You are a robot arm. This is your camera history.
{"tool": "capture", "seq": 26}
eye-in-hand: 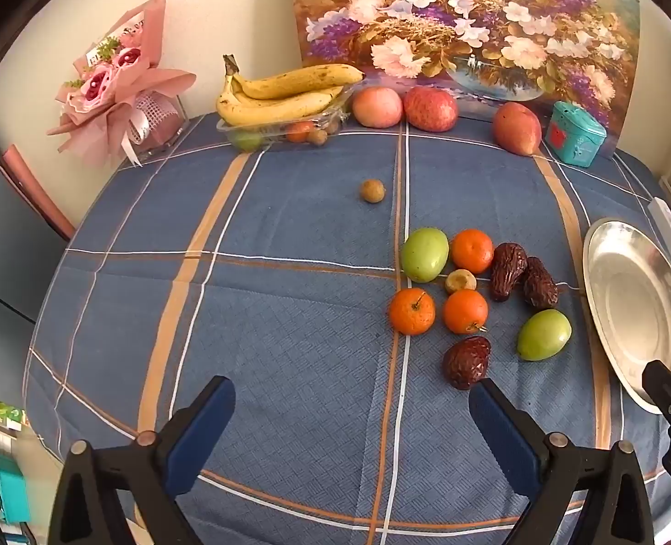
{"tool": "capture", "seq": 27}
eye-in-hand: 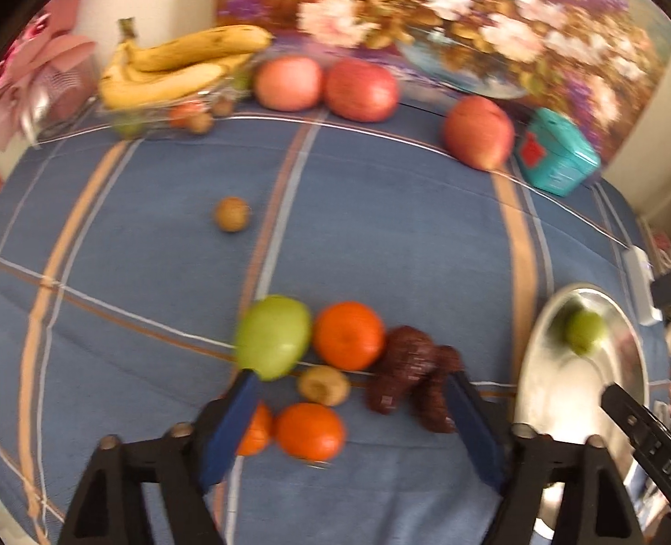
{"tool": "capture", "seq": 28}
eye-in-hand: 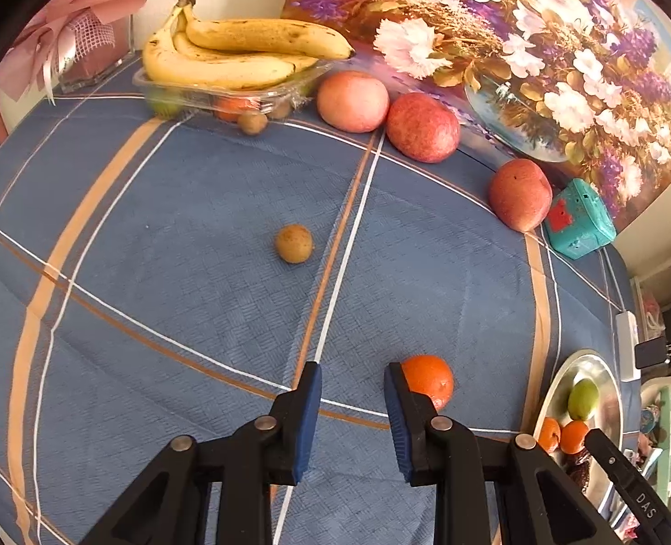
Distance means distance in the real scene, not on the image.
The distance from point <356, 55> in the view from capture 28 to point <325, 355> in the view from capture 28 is thirty-one centimetres.
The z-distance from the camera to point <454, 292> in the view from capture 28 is twenty-one centimetres.
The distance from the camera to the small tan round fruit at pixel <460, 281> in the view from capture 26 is twenty-one centimetres.
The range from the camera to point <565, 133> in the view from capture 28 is twenty-three centimetres.
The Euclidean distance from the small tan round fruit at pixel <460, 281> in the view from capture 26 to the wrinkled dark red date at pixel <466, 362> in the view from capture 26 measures seven centimetres.
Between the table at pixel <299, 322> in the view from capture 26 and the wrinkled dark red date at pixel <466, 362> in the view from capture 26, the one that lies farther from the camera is the table.
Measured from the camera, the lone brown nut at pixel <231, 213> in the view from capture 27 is eighteen centimetres away.
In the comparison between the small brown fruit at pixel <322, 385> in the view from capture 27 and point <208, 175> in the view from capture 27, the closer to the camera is the small brown fruit at pixel <322, 385> in the view from capture 27.
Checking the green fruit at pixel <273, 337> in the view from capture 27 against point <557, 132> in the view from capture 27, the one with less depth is the green fruit at pixel <273, 337> in the view from capture 27.
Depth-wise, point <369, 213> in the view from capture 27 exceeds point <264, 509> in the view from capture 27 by nine centimetres.
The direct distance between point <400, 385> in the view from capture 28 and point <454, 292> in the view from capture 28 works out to fourteen centimetres.
